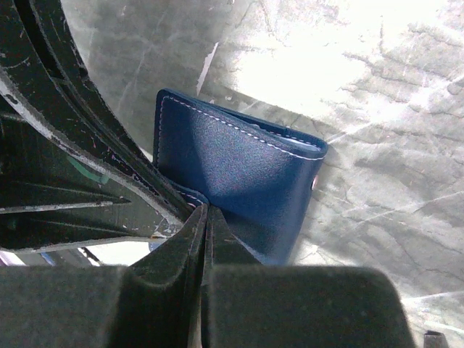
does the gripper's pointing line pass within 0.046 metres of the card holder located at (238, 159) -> yep
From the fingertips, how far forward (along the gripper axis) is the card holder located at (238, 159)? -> 0.6 centimetres
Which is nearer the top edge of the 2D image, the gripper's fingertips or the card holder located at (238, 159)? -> the card holder located at (238, 159)
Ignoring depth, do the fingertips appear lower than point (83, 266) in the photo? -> nope
